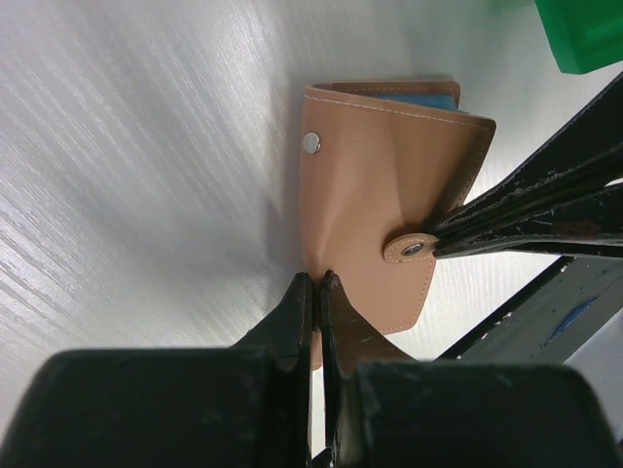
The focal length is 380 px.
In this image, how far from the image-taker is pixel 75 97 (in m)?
0.10

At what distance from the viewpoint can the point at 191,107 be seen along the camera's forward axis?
11.0cm

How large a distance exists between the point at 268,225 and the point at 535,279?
0.681 feet

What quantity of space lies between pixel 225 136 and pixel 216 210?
0.081 feet

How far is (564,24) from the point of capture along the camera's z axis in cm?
12.8

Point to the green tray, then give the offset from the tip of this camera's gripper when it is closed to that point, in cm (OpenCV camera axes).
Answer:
(584, 34), offset (9.0, -8.7, -2.1)

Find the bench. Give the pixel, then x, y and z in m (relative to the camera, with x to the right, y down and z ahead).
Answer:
(127, 146), at (-0.053, -0.025, 0.106)

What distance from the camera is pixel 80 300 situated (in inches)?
4.62

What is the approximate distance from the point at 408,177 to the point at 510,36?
80mm

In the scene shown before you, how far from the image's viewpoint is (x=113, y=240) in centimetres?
11.5

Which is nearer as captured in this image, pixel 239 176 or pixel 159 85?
pixel 159 85

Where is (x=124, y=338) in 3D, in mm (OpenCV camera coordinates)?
(-66, 36, 130)

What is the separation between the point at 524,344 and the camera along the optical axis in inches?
11.16

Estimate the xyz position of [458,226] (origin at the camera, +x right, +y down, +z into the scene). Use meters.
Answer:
(0.052, -0.003, 0.140)

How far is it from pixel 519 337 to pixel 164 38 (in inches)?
11.30

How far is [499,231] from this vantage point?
4.97 inches

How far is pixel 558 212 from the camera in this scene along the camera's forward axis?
4.33 inches

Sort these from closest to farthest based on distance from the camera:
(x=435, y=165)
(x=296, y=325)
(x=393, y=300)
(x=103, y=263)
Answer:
1. (x=296, y=325)
2. (x=103, y=263)
3. (x=435, y=165)
4. (x=393, y=300)

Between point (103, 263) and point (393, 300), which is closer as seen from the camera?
point (103, 263)
